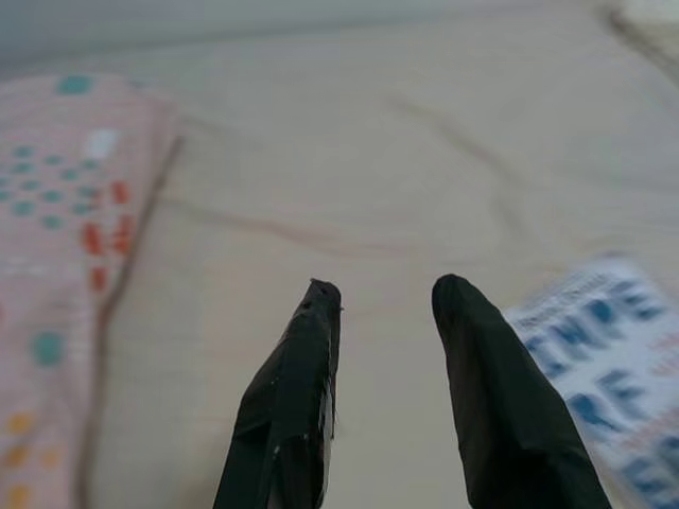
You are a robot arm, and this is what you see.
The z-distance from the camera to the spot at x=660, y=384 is 355 mm.
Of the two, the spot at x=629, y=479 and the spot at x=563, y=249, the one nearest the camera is the spot at x=629, y=479.
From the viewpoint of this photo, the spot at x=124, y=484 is 357 mm away.
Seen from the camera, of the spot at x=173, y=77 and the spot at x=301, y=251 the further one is the spot at x=173, y=77.
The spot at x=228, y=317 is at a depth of 442 mm.
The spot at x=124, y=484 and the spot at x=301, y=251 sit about 271 mm from each other.
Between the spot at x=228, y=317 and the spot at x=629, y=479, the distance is 373 mm.
